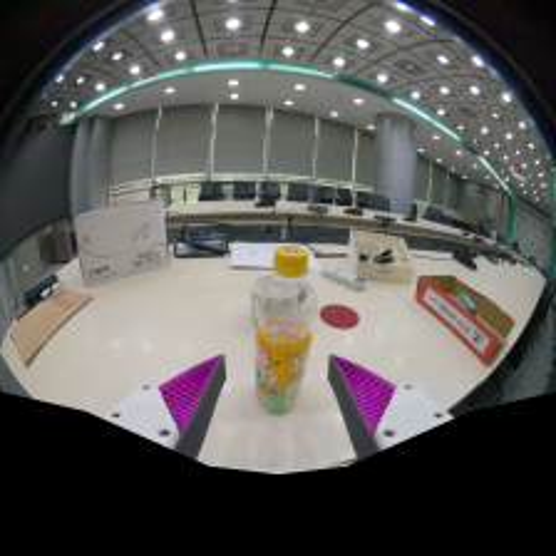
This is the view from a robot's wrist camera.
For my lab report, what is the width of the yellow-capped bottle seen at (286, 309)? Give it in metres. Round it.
0.05 metres

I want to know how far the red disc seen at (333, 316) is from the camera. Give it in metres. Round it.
0.46 metres

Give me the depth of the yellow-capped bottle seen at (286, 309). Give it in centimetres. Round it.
18 centimetres

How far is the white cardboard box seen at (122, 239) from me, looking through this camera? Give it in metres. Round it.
0.52 metres

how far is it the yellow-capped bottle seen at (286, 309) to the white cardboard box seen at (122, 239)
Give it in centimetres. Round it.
60 centimetres

